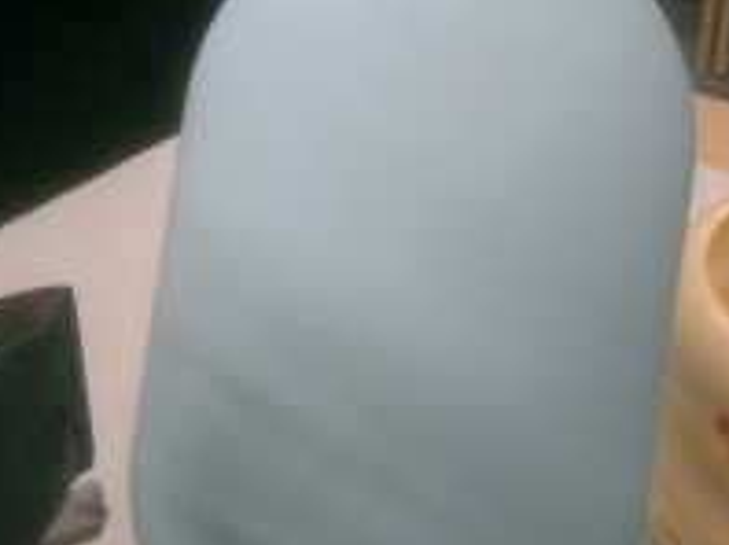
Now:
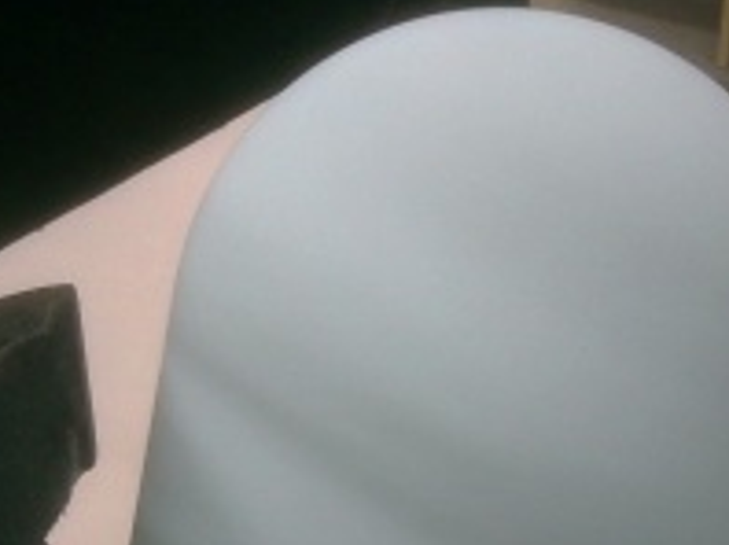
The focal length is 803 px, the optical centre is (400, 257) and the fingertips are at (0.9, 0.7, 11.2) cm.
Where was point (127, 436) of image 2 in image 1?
[118, 417]
